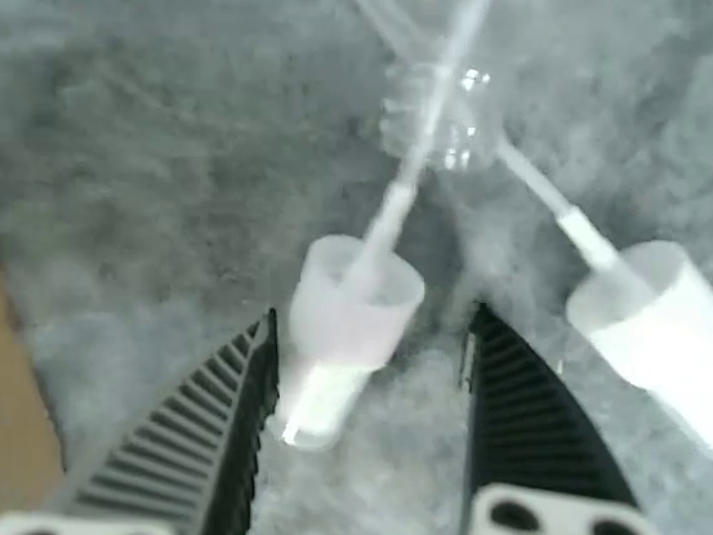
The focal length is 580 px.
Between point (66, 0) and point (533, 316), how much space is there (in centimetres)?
12.4

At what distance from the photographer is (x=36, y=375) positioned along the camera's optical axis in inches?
5.59

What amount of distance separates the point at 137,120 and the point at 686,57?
115 mm

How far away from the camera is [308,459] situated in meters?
0.15

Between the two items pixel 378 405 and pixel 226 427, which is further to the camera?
pixel 378 405

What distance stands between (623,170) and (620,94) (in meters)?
0.02

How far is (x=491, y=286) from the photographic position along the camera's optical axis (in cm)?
13.4

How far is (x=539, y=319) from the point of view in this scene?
0.14 meters

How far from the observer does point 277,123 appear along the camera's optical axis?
0.417 feet

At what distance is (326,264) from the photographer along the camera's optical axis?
11.7 cm

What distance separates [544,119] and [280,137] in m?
0.06

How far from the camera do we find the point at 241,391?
0.10m

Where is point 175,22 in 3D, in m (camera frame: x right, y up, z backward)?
(-0.038, 0.052, -0.123)

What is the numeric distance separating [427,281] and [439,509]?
0.06 m

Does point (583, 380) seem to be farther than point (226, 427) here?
Yes

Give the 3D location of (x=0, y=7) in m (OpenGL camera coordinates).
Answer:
(-0.078, 0.057, -0.126)

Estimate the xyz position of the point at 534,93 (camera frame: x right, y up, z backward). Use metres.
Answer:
(0.037, 0.036, -0.121)

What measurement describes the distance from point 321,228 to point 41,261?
0.07 metres

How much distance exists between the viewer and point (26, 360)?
0.14m

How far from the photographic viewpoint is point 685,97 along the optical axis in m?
0.12
